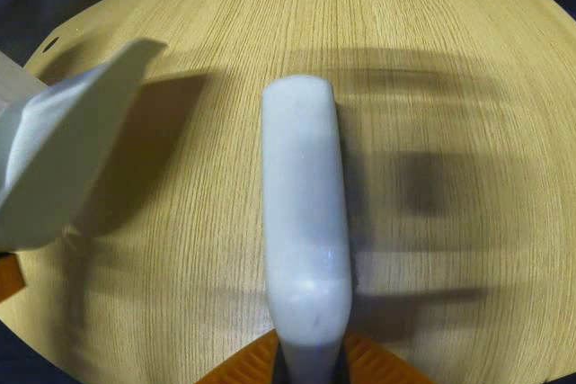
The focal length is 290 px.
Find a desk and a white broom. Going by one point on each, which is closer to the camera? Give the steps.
Desk: at (488, 147), depth ≈ 13.8 cm
White broom: at (304, 219), depth ≈ 10.7 cm
Comparison: 10.7 < 13.8
Closer: white broom
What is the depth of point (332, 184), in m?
0.11
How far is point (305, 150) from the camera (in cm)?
11.2
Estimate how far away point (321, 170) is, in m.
0.11
